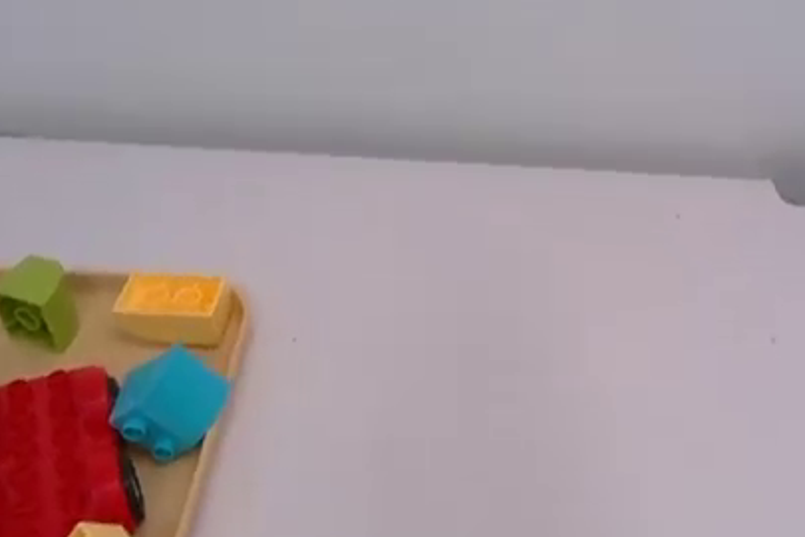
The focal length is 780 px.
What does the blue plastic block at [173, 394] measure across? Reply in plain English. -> Maybe 0.042 metres.
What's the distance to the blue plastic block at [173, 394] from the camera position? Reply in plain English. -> Its depth is about 0.327 metres.
